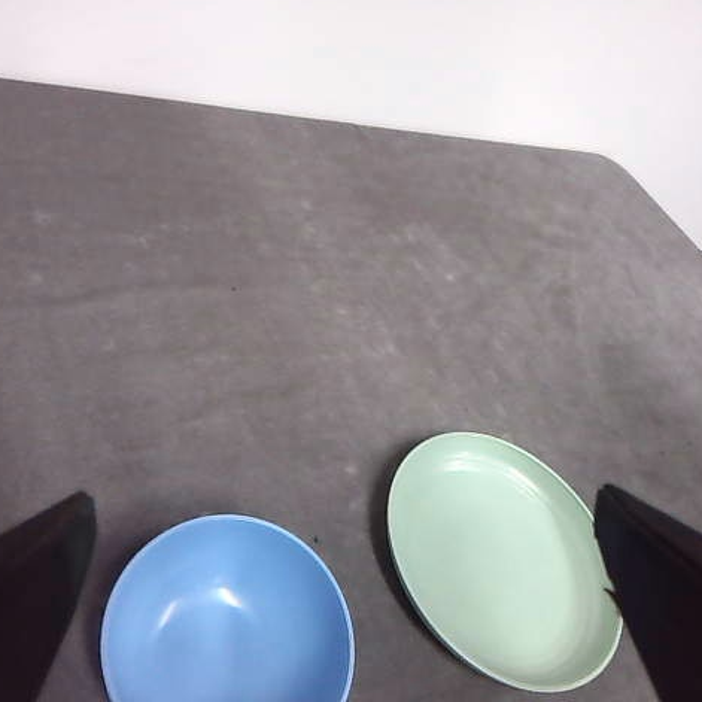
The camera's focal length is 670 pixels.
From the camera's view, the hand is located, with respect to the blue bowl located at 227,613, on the right.
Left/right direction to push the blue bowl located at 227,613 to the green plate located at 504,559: right.
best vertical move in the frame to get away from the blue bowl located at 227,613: up
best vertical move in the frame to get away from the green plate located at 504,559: up
